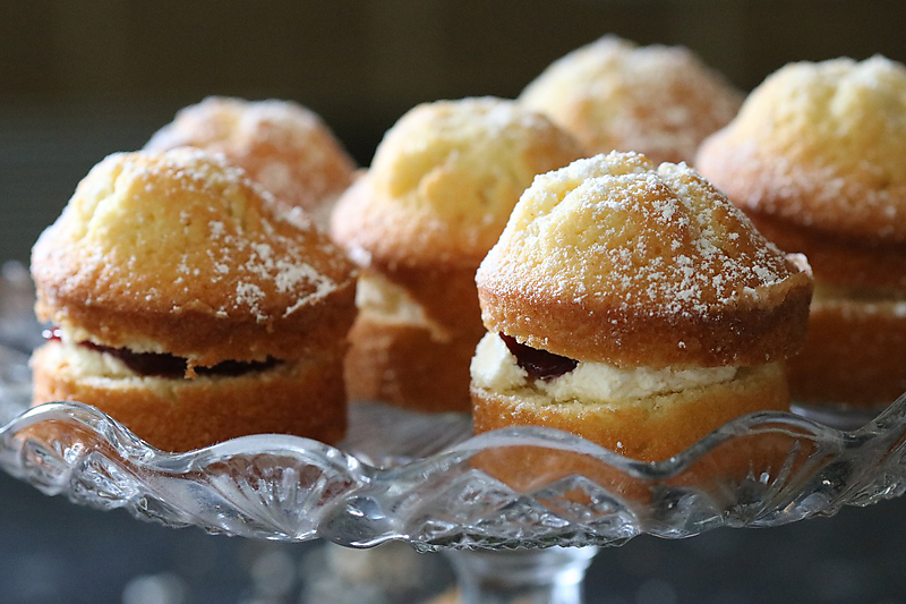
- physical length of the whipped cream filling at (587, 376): 5 cm.
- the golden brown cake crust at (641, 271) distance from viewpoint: 32 cm.
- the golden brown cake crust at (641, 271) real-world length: 6 cm.
